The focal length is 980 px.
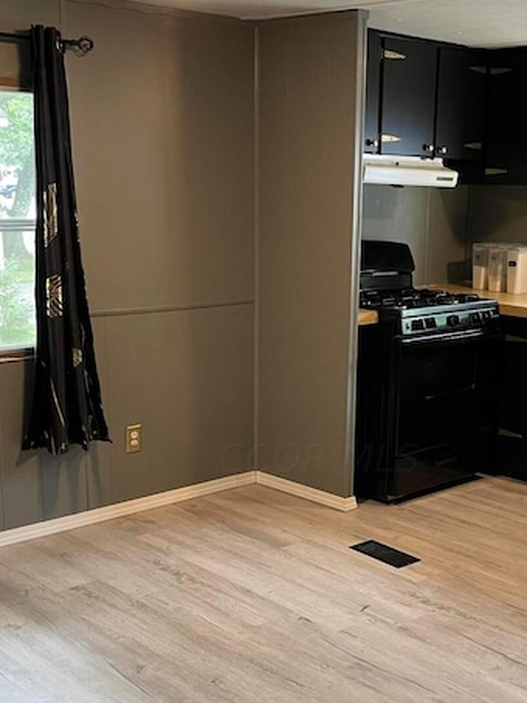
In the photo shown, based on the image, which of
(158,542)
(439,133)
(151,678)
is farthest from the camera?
(439,133)

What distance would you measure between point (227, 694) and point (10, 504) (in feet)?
5.74

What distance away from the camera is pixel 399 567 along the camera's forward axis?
4.13 metres

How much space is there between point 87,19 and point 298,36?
40.0 inches

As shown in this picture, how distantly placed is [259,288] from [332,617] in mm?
2075

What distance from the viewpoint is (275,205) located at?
16.7 feet

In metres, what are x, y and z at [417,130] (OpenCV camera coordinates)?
(0.80, -1.14, 5.19)

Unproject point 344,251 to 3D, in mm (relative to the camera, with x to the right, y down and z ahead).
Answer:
(392, -473, 4756)

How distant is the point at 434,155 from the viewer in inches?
209

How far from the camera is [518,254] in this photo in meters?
5.73

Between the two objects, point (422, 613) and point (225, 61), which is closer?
point (422, 613)

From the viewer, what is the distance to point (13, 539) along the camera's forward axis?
444cm

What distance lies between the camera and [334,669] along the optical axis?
10.6ft

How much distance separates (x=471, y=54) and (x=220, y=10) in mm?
1554

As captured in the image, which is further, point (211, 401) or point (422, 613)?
point (211, 401)

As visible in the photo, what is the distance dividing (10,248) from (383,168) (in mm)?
1851

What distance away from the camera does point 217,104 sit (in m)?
4.98

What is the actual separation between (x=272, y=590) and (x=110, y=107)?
2.27 meters

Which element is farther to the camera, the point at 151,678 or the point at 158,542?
the point at 158,542

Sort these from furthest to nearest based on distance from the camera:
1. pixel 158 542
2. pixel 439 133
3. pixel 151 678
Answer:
pixel 439 133, pixel 158 542, pixel 151 678

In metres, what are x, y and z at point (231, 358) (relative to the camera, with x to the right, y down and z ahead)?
(-0.16, 0.04, 5.17)

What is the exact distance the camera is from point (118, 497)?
482 cm

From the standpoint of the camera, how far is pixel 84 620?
362 centimetres
